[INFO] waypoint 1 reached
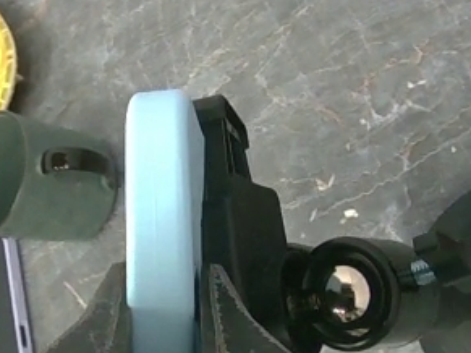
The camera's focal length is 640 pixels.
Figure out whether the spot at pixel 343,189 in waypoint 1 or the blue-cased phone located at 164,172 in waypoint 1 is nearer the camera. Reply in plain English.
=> Looking at the blue-cased phone located at 164,172 in waypoint 1 and the spot at pixel 343,189 in waypoint 1, what sits nearer the lens is the blue-cased phone located at 164,172 in waypoint 1.
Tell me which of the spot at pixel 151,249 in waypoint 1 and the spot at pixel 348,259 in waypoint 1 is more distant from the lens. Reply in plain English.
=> Between the spot at pixel 151,249 in waypoint 1 and the spot at pixel 348,259 in waypoint 1, the one lying at greater depth is the spot at pixel 348,259 in waypoint 1.
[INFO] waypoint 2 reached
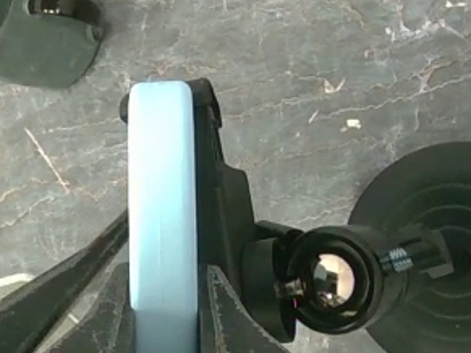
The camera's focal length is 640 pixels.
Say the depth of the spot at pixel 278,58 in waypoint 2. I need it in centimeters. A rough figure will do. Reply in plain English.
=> The photo places the spot at pixel 278,58 in waypoint 2 at a depth of 37 centimeters.
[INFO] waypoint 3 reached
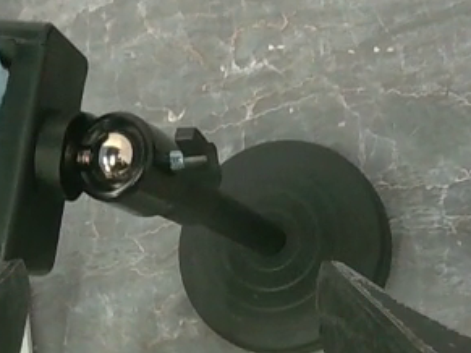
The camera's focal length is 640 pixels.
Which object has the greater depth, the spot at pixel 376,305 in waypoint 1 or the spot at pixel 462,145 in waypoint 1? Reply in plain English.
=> Of the spot at pixel 376,305 in waypoint 1 and the spot at pixel 462,145 in waypoint 1, the one sitting further away is the spot at pixel 462,145 in waypoint 1.
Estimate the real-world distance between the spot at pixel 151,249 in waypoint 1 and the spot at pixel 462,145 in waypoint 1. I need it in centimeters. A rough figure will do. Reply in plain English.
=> The distance from the spot at pixel 151,249 in waypoint 1 to the spot at pixel 462,145 in waypoint 1 is 24 centimeters.
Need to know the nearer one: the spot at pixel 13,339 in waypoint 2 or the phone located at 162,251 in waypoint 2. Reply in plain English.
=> Looking at the spot at pixel 13,339 in waypoint 2 and the phone located at 162,251 in waypoint 2, the camera sits closer to the phone located at 162,251 in waypoint 2.
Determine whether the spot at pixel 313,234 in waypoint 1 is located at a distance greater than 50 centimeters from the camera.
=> no
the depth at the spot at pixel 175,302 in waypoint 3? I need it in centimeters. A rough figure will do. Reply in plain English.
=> The spot at pixel 175,302 in waypoint 3 appears at a camera distance of 35 centimeters.
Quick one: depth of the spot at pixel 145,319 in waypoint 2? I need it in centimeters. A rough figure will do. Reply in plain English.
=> Measured from the camera, the spot at pixel 145,319 in waypoint 2 is 11 centimeters away.
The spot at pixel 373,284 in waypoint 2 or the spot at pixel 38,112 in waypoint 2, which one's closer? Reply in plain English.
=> Comparing the spot at pixel 38,112 in waypoint 2 and the spot at pixel 373,284 in waypoint 2, the smaller distance from the camera belongs to the spot at pixel 373,284 in waypoint 2.
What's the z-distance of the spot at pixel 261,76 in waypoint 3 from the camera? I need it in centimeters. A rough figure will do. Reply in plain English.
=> The z-distance from the camera to the spot at pixel 261,76 in waypoint 3 is 37 centimeters.
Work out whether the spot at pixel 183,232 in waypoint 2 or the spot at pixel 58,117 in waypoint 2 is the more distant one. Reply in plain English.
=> Depth comparison of the spot at pixel 183,232 in waypoint 2 and the spot at pixel 58,117 in waypoint 2: the farther is the spot at pixel 58,117 in waypoint 2.
